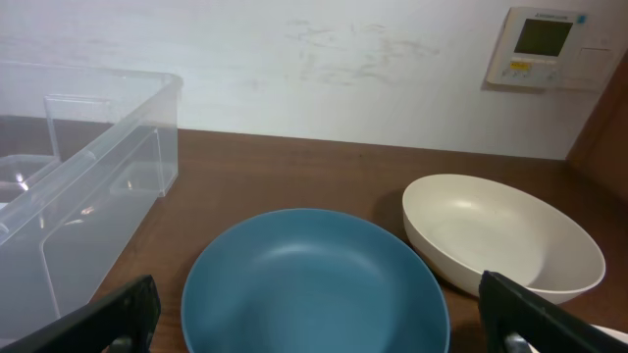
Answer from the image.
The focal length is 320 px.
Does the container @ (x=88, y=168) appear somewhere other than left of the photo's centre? no
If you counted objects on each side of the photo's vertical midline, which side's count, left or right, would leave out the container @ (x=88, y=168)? right
